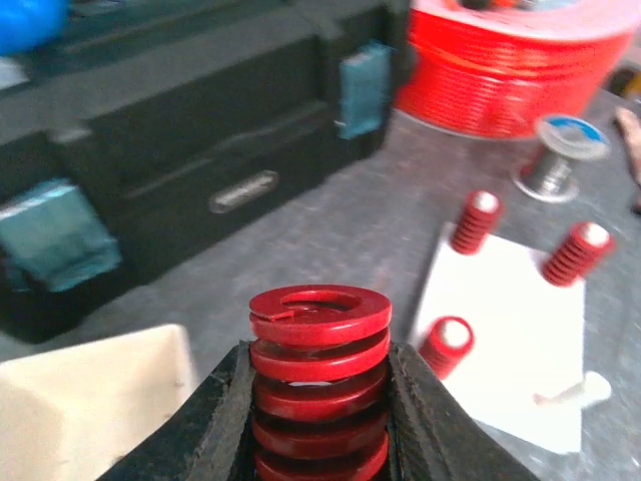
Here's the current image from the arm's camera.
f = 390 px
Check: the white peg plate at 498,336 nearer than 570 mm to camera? Yes.
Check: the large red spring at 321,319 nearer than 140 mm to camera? Yes.
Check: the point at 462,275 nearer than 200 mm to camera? No.
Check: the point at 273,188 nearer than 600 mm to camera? Yes.
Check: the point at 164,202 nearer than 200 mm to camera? No.
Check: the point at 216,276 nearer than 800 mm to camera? Yes.
